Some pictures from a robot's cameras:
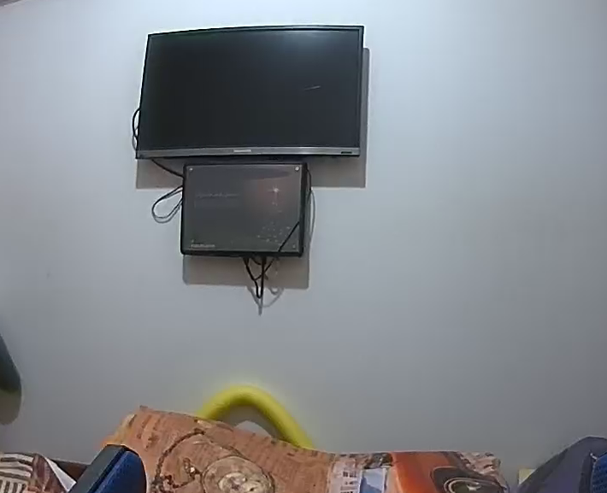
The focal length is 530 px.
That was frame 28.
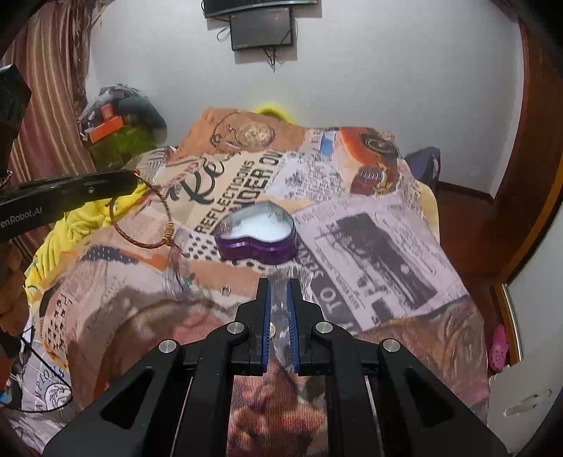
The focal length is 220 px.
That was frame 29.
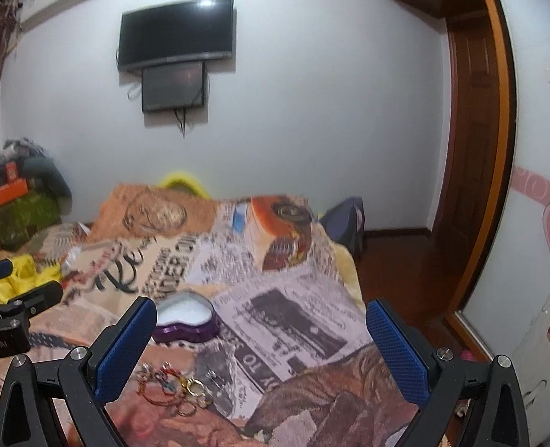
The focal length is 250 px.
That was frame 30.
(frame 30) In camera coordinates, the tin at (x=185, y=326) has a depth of 1.0 ft.
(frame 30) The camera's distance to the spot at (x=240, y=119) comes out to 4.8 ft.
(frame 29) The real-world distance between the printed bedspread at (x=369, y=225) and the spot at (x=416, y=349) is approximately 0.6 ft.
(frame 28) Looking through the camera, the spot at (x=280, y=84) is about 5.4 ft away.
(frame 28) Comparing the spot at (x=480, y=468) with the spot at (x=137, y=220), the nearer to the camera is the spot at (x=480, y=468).
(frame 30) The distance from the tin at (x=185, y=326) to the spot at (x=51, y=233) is 3.9 ft.
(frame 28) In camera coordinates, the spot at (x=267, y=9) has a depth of 5.7 ft.
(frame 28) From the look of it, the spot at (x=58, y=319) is 5.8 ft from the camera.
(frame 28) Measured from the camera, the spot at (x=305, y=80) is 5.4 ft away.
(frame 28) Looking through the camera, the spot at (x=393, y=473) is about 3.1 ft away.
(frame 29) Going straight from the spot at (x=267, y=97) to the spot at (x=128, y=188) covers 4.8 ft.
